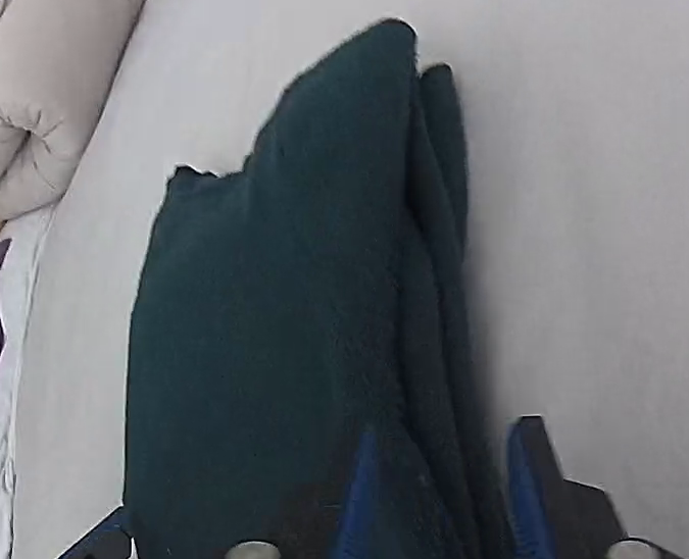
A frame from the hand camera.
What is the depth value of the rolled duvet @ x=39, y=78 in cm? Just the number. 100.0
How far would I have to move to get from the spot at pixel x=48, y=144 to the rolled duvet @ x=39, y=78 in a straight line in cm? Just the number. 13.0
For this photo, is the spot at pixel x=15, y=342 or the spot at pixel x=354, y=138 closer to the camera? spot at pixel x=354, y=138
